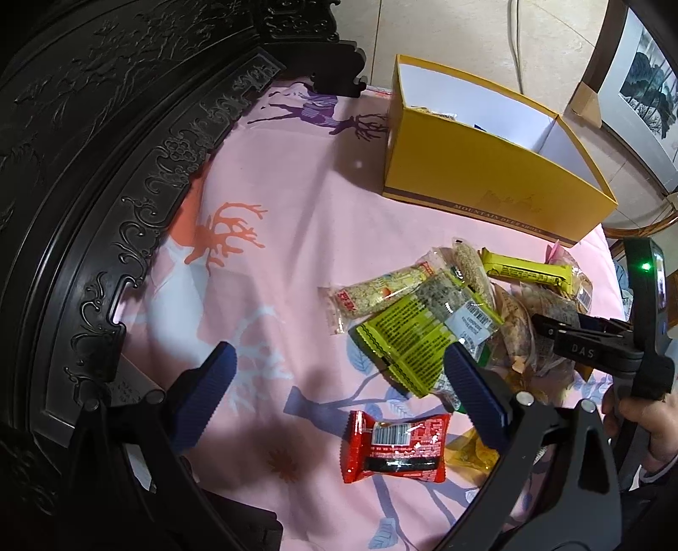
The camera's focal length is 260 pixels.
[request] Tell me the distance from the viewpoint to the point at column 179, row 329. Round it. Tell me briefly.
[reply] That's 0.21 m.
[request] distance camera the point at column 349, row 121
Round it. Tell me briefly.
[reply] Roughly 0.38 m from the viewpoint.
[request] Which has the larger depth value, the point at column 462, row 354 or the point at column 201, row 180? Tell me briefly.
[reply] The point at column 201, row 180 is deeper.
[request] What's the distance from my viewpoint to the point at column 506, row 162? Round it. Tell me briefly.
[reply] Maybe 0.21 m.
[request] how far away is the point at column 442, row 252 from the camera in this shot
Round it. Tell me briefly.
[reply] The camera is 0.27 m from the point at column 442, row 252.
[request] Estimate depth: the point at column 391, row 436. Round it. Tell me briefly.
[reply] The camera is 0.17 m from the point at column 391, row 436.
